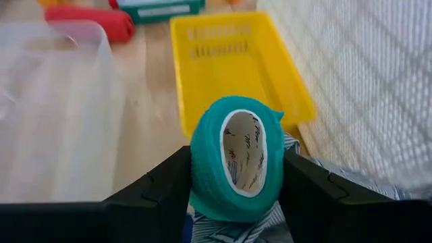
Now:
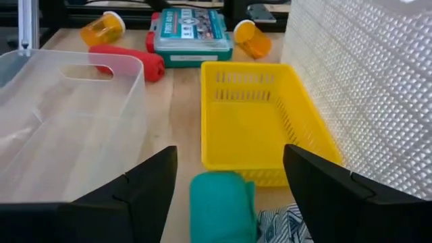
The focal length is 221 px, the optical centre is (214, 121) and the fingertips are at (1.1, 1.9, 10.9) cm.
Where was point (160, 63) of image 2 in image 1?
[128, 20]
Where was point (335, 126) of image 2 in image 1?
[308, 78]
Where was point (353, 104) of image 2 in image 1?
[323, 55]
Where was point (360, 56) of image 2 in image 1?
[330, 5]
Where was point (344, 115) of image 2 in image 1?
[315, 67]
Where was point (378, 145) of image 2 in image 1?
[342, 96]
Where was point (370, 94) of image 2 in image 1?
[338, 46]
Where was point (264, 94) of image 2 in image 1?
[241, 46]
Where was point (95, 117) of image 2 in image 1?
[69, 91]
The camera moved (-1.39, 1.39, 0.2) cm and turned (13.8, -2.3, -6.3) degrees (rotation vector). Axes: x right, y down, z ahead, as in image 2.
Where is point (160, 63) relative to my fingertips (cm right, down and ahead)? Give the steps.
Match in image 1: (128, 20)
Lens distortion: small
Without the rotation = (128, 20) rotated by (-13.8, 2.3, 6.3) degrees = (152, 72)
Disparity in y = 72 − 63 = 9 px, too small to triangulate
Estimated depth ≈ 32.9 cm
Right of the camera ≈ -8.0 cm
Down from the camera ≈ -8.8 cm
From the fingertips = (right, down, depth) − fingertips = (-8.0, -8.8, 32.9) − (1.1, 1.9, 10.9) = (-9.1, -10.7, 22.0) cm
Would closing now pinch that exact spot? no
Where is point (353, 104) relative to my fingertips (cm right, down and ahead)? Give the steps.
Match in image 1: (323, 55)
Lens distortion: small
Without the rotation = (323, 55) rotated by (-13.8, 2.3, 6.3) degrees = (334, 122)
Disparity in x = 334 − 353 = -19 px
Pixels from centre = 334 − 214 = 120 px
Depth = (focal length × move right − pixels from centre × move ahead) / disparity = (221 × (-1.39) − 120 × 0.2) / (-19) = (-307.19 − 24) / (-19) = -331.19 / (-19) = 17.4 cm
Right of the camera ≈ 11.1 cm
Down from the camera ≈ -1.4 cm
From the fingertips = (right, down, depth) − fingertips = (11.1, -1.4, 17.4) − (1.1, 1.9, 10.9) = (10.0, -3.3, 6.5) cm
Would closing now pinch that exact spot? no
